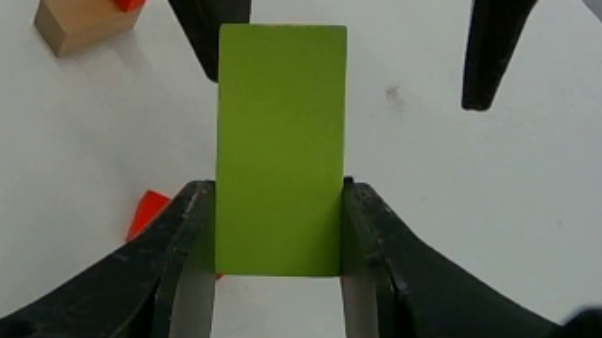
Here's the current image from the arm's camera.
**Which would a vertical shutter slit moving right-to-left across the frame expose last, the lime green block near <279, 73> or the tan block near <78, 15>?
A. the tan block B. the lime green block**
A

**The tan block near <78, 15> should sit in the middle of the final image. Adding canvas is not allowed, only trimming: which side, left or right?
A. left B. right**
B

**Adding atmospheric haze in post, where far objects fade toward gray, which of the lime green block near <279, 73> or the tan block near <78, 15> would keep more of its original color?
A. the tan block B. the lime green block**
B

